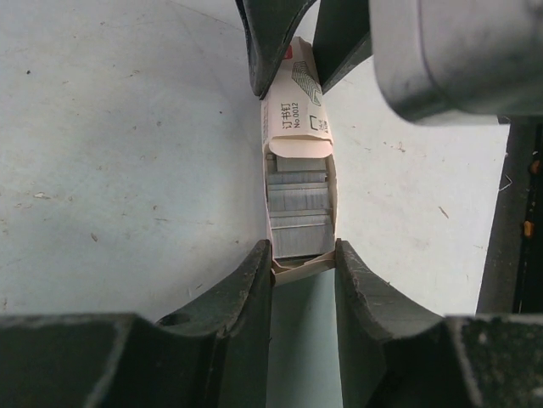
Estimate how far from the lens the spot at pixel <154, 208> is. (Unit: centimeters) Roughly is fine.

Roughly 16 cm from the viewpoint.

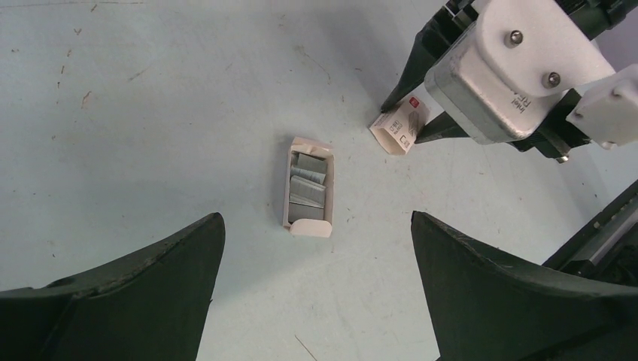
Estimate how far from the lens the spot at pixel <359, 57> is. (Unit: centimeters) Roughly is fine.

Roughly 29 cm from the viewpoint.

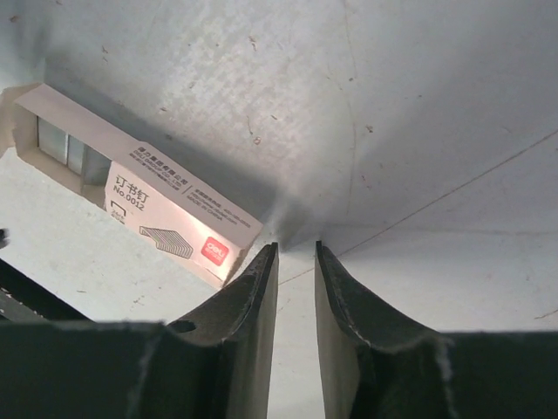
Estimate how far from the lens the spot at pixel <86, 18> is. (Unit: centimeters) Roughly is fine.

Roughly 12 cm from the viewpoint.

